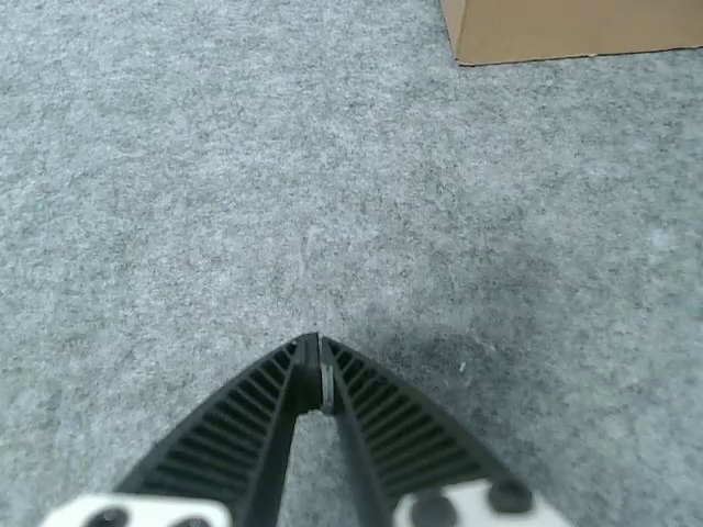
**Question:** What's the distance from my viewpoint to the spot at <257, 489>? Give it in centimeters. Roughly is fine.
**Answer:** Around 8 centimeters.

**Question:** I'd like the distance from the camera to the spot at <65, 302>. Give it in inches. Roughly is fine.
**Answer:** Around 8 inches.

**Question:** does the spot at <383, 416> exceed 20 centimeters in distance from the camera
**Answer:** No.

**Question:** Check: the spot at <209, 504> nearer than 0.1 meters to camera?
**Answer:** Yes.

